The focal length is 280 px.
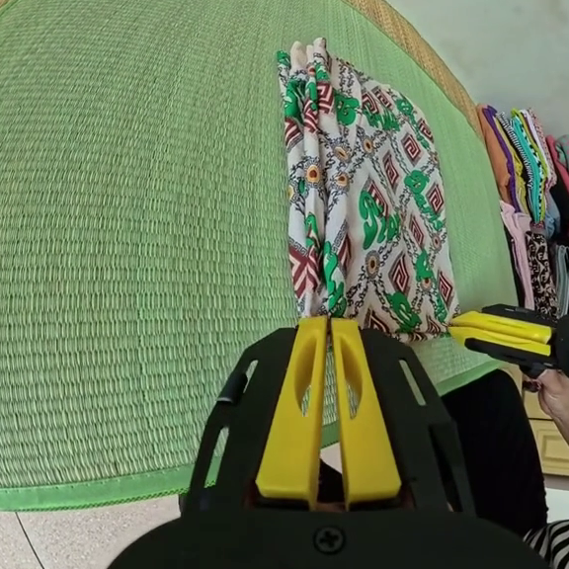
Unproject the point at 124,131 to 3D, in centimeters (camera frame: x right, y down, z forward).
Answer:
(-13.3, -12.7, 19.5)

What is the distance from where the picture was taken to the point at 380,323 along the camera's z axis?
279 mm

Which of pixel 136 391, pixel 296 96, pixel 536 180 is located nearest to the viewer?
pixel 136 391

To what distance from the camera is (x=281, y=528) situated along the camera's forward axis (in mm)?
42

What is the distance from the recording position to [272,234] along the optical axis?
0.25 meters

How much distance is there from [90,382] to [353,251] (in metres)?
0.24

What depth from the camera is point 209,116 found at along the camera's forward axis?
0.24 metres

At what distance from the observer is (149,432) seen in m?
0.16

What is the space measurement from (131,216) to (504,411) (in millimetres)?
652

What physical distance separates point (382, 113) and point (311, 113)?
16.8 centimetres

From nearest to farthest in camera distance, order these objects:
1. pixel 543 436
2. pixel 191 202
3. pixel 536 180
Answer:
pixel 191 202 → pixel 536 180 → pixel 543 436

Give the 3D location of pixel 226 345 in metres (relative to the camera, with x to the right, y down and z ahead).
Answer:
(-0.044, 0.045, 0.206)

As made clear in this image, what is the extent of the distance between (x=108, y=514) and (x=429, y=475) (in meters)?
1.03

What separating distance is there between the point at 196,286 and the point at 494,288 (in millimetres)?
678

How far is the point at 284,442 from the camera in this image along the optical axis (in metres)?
0.07

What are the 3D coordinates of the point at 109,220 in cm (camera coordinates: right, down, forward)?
(-12.5, -4.9, 17.9)

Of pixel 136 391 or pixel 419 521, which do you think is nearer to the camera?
pixel 419 521

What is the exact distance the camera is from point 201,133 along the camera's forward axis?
234 millimetres

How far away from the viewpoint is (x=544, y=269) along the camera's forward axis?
67.3 cm

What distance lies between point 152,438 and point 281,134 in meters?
0.30

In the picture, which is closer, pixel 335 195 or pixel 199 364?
pixel 199 364

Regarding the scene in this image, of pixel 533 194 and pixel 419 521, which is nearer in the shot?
pixel 419 521

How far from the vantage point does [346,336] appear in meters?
0.11
